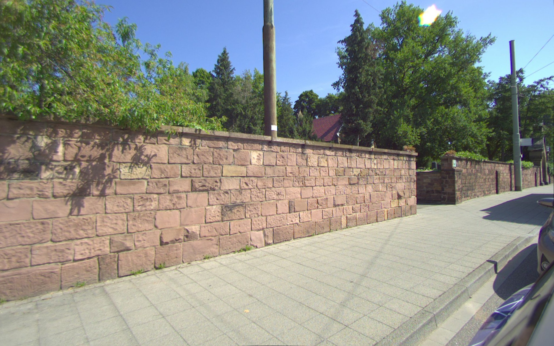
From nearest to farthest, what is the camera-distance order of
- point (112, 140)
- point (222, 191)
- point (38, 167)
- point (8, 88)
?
point (8, 88), point (38, 167), point (112, 140), point (222, 191)

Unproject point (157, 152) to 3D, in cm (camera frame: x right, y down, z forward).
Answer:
(-161, -23, 397)

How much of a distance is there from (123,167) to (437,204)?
12415 millimetres

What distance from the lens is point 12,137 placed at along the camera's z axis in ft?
9.90

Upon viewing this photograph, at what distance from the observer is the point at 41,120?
3.20 metres

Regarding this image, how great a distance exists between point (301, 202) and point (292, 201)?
253mm

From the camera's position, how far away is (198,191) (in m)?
4.40

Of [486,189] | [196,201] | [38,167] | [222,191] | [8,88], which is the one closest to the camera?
[8,88]

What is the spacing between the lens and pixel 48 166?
3207 mm

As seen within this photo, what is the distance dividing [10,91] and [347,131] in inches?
669

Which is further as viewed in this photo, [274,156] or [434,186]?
[434,186]

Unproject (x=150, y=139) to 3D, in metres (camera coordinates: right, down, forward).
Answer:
(-1.69, -0.40, 3.95)

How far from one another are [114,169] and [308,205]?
366 centimetres

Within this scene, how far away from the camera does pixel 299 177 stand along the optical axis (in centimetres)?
580

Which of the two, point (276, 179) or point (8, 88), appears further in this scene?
point (276, 179)

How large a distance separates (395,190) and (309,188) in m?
3.71

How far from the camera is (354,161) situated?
7108 millimetres

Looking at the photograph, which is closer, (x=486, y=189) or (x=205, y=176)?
(x=205, y=176)

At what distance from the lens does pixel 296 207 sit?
5728 millimetres

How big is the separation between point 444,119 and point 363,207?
2571 centimetres

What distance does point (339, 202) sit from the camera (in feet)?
21.7

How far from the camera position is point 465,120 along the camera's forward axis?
86.6ft

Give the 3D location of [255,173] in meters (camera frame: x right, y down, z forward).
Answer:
(-0.32, 0.06, 5.08)
